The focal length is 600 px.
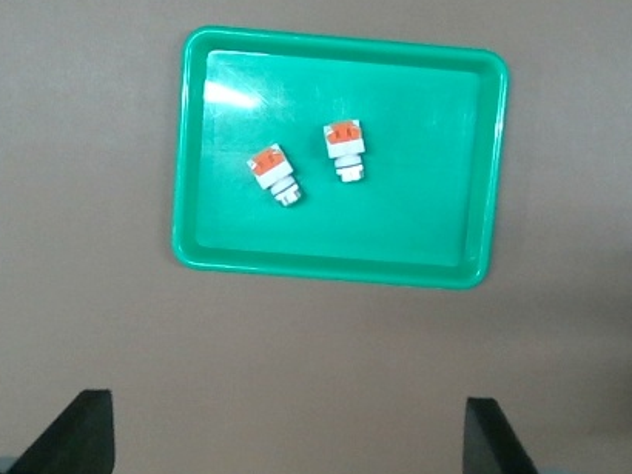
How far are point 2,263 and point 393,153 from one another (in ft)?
1.463

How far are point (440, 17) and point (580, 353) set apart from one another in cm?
40.9

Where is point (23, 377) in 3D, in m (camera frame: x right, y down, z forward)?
(-0.328, 0.158, 0.682)

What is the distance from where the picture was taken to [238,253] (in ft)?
2.159

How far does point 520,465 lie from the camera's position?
4.71 inches

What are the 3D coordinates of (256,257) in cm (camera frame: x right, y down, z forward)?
(-6.4, 2.2, 65.4)

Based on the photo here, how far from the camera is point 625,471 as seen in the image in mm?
705

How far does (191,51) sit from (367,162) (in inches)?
8.56

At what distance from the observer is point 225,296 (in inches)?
26.33

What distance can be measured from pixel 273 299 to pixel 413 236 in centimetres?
17.0

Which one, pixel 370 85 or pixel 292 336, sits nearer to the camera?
pixel 370 85

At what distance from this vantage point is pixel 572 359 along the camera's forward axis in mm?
683

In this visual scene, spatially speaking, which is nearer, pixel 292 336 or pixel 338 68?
pixel 338 68

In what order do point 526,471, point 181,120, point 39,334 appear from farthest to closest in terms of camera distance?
1. point 39,334
2. point 181,120
3. point 526,471

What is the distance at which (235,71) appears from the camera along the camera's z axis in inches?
24.78

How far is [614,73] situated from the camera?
633 millimetres

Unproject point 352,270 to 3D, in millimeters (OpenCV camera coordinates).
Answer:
(39, 35, 648)

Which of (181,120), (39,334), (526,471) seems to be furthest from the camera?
(39,334)

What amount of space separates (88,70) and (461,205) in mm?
427

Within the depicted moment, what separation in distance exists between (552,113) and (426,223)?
18.3 centimetres

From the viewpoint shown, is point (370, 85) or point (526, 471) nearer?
point (526, 471)

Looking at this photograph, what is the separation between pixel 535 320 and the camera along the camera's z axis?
67.6 centimetres

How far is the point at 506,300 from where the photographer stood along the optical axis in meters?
0.672
